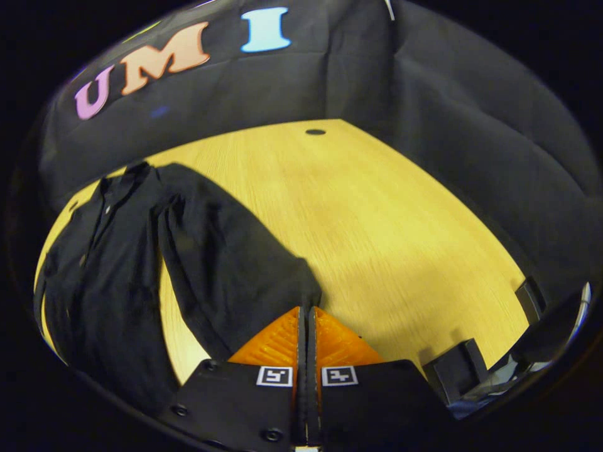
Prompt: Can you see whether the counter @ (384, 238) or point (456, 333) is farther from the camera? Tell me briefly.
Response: The counter @ (384, 238) lies farther out.

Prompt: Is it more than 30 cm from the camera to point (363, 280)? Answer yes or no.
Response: No

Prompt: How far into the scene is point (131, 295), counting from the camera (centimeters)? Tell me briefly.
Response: I'd say 16.4 cm.

